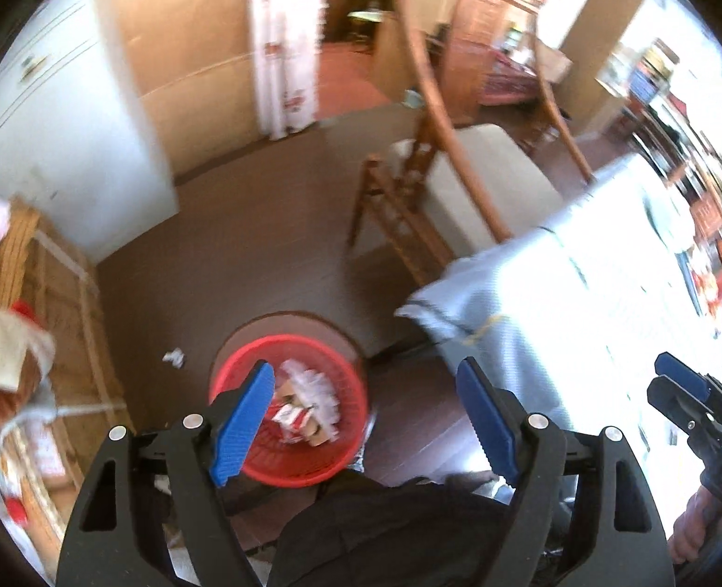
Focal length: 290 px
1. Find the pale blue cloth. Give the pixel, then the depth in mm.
(576, 315), 227 millimeters
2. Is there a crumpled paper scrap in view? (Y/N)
Y.
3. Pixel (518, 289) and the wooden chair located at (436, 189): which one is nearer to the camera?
Pixel (518, 289).
